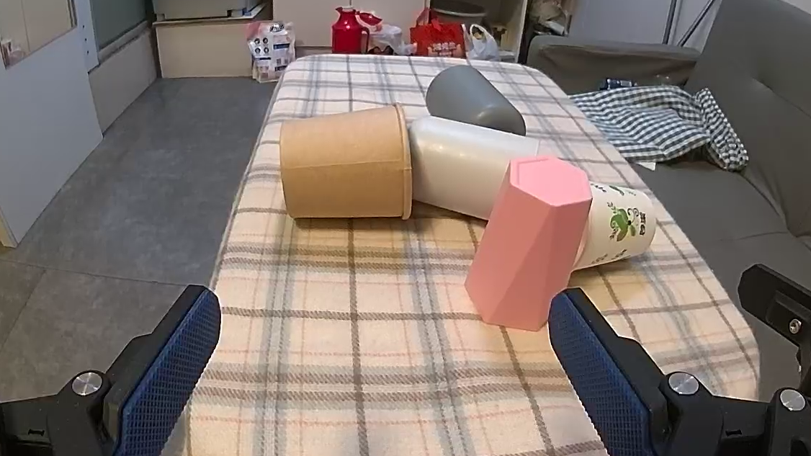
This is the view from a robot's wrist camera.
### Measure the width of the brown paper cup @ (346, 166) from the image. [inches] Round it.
Something like 3 inches.

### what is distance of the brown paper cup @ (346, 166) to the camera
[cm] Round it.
Estimated at 29 centimetres.

